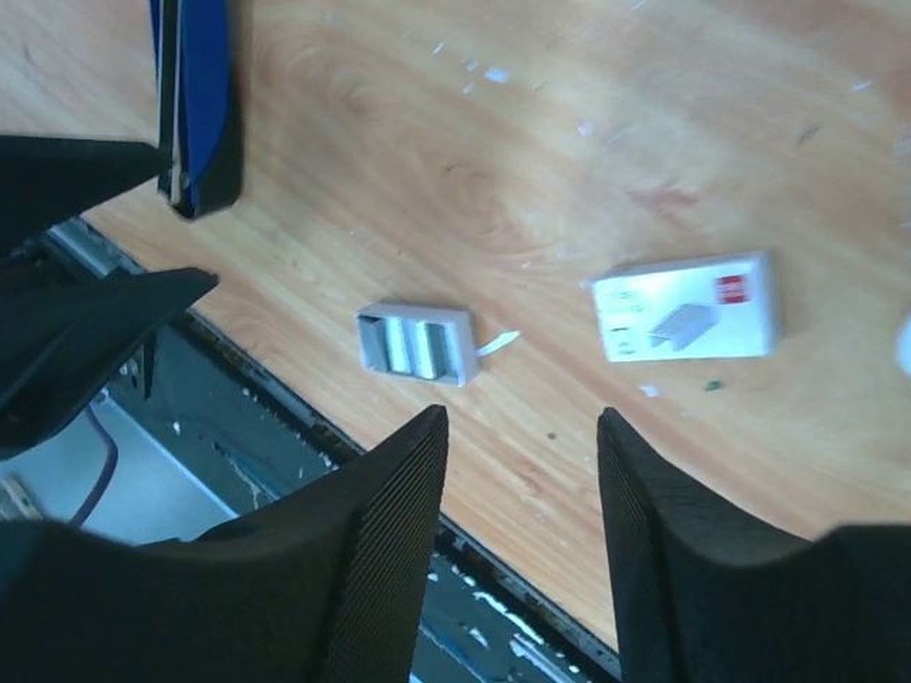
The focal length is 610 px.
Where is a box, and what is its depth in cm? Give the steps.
Location: (682, 309)
Edge pixels: (599, 322), (776, 301)
Span in pixels = √((776 − 599)² + (322 − 301)²) = 178 px
True span ≈ 5.7 cm
Depth = focal length × true span ÷ span in pixels = 610 × 5.7 ÷ 178 = 19.5 cm
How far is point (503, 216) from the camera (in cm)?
23.3
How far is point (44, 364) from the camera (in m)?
0.178
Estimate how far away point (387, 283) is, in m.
0.278
